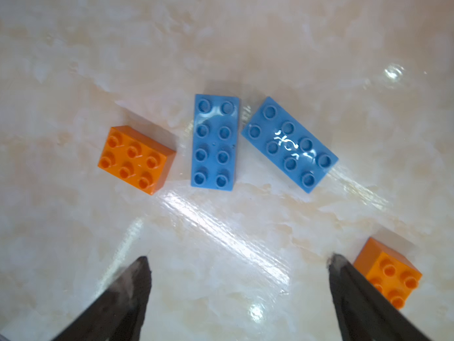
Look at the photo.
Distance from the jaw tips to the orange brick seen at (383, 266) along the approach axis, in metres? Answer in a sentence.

Ignoring sideways offset, the orange brick seen at (383, 266) is ahead of the fingertips along the approach axis by 0.044 m.

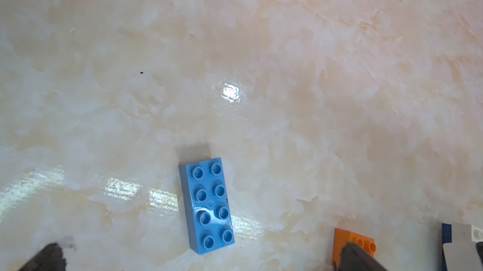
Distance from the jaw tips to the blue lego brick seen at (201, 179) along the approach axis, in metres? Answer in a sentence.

Ignoring sideways offset, the blue lego brick seen at (201, 179) is ahead of the fingertips along the approach axis by 0.113 m.

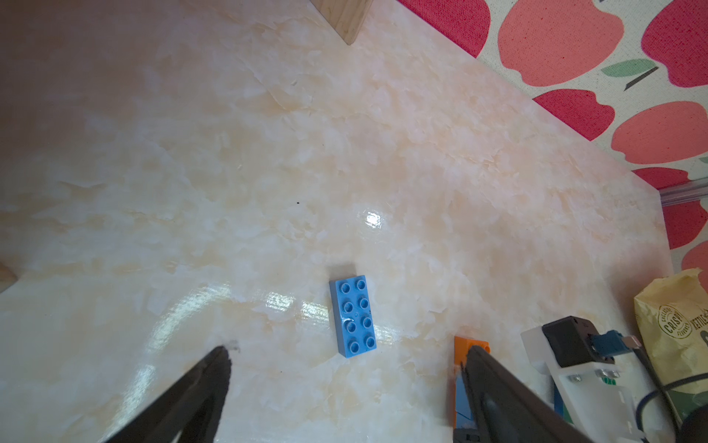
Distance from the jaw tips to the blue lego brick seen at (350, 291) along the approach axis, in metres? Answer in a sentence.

Ignoring sideways offset, the blue lego brick seen at (350, 291) is ahead of the fingertips along the approach axis by 0.116 m.

